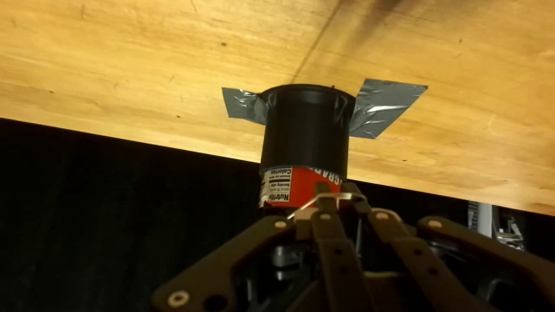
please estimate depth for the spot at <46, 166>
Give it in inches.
around 24.1in

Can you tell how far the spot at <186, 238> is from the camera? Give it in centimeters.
around 63.9cm

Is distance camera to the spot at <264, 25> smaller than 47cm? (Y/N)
Y

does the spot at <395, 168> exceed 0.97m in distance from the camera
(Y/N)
N

